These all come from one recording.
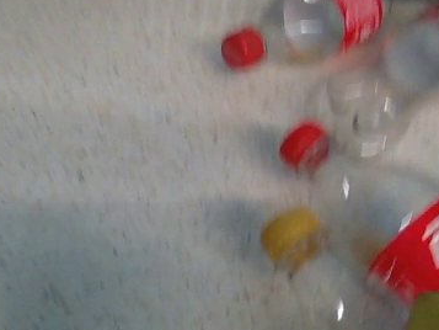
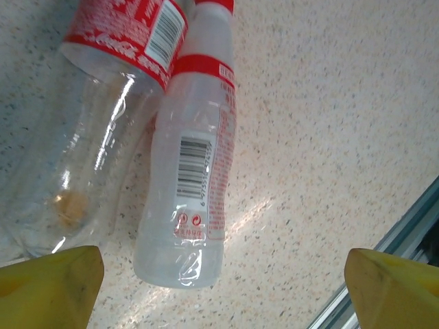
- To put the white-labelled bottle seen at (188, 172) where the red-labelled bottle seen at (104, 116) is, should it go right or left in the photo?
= left
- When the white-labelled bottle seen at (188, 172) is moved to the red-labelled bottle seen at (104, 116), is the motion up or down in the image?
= up
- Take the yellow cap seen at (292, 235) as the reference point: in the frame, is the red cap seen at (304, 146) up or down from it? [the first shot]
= up
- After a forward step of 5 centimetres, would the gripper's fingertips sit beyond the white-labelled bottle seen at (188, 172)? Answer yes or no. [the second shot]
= No
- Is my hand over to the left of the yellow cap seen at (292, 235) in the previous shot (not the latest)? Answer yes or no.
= Yes
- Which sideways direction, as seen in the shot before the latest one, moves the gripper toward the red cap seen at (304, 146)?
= right
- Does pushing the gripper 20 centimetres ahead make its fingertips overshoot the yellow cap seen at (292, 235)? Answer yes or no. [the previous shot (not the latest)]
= Yes
